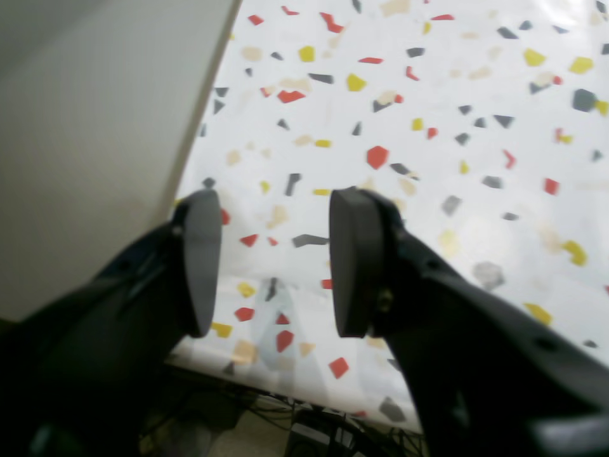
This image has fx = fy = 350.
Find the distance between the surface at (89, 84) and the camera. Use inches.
9.3

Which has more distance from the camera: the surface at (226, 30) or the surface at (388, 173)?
surface at (226, 30)

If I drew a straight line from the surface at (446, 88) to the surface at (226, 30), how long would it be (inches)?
5.9

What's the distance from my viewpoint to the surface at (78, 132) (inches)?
8.9

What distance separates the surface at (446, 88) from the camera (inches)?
8.3

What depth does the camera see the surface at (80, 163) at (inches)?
8.6

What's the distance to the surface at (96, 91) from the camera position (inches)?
9.2

